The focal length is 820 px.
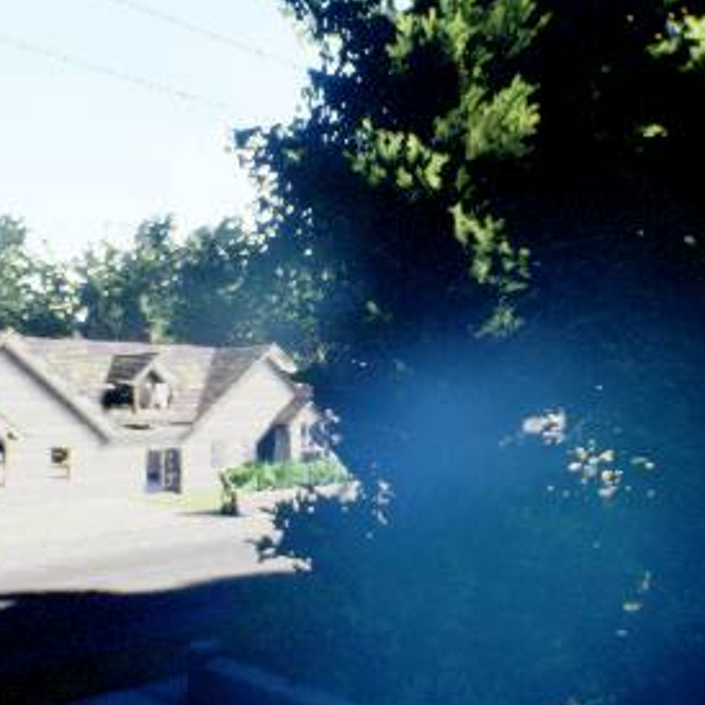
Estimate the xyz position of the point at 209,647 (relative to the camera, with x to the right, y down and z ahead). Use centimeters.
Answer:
(-203, 415, 1151)

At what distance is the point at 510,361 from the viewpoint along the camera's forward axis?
986 centimetres

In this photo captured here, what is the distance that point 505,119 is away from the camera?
34.6 feet

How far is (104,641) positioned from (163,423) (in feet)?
86.4

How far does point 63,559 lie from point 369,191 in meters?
17.6

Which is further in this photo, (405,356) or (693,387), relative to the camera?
(405,356)

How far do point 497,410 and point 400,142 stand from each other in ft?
11.9

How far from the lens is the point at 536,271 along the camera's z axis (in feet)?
52.4

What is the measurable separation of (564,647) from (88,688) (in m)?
8.08

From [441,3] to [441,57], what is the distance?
1211mm

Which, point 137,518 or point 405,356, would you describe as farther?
point 137,518

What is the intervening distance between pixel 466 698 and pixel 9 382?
95.9ft

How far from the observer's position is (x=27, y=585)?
19.9 m

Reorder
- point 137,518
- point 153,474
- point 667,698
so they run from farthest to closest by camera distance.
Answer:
point 153,474
point 137,518
point 667,698

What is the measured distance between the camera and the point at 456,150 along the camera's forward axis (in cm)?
1087

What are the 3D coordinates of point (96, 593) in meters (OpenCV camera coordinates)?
(-6.02, 5.63, 19.08)

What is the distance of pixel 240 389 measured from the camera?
4497 centimetres

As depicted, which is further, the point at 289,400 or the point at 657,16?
the point at 289,400

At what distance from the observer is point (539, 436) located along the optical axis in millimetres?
10929

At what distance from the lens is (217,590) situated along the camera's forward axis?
63.5 ft

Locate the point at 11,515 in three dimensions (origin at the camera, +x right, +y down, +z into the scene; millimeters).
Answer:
(-13740, 6566, 32705)

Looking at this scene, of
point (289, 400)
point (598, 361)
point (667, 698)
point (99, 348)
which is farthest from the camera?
point (289, 400)

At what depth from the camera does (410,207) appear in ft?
32.9
